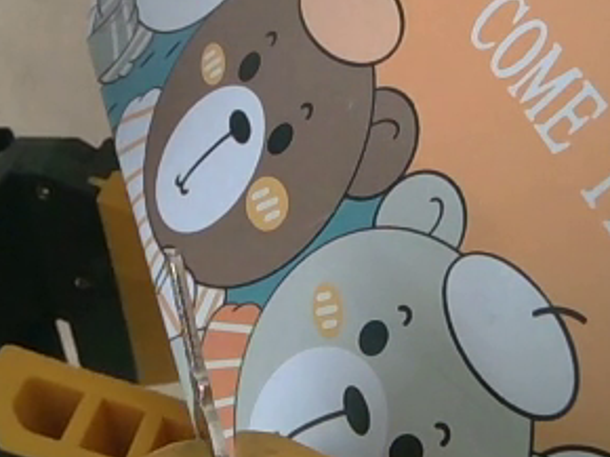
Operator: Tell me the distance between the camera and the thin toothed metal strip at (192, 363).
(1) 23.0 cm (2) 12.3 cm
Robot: (2)
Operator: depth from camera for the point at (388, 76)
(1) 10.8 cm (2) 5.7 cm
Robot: (1)
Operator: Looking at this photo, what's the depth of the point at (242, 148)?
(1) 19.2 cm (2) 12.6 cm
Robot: (2)
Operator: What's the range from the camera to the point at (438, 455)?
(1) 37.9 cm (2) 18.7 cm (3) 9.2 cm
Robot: (3)
